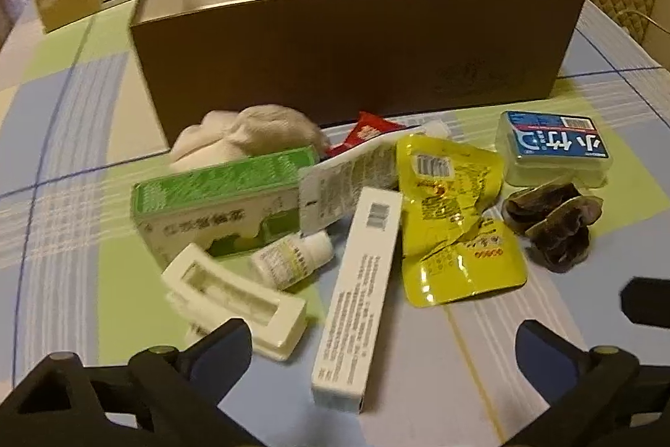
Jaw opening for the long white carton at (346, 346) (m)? 0.026 m
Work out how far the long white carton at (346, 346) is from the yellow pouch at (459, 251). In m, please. 0.101 m
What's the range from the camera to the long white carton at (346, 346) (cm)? 21.6 cm
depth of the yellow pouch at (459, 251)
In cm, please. 28.2 cm
